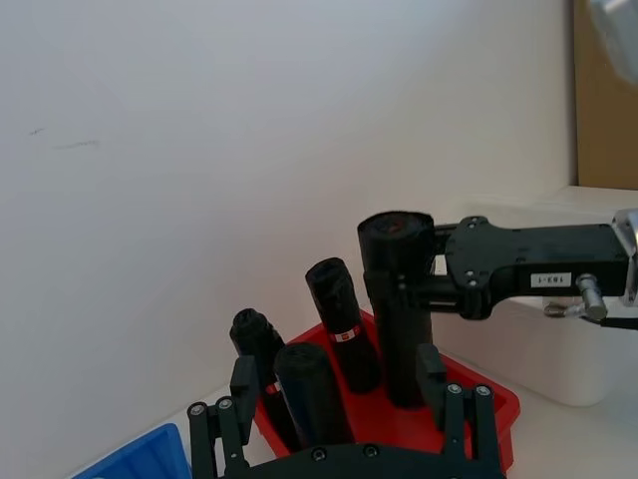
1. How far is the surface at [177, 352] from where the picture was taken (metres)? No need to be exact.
Looks like 0.50 metres.
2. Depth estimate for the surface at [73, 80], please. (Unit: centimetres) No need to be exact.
Its depth is about 40 centimetres.
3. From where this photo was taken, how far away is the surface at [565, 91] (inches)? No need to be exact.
Estimated at 31 inches.
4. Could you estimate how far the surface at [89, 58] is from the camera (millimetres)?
The depth is 405 millimetres.
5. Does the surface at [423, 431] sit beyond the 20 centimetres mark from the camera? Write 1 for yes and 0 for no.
1
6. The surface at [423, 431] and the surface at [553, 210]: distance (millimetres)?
approx 312 millimetres
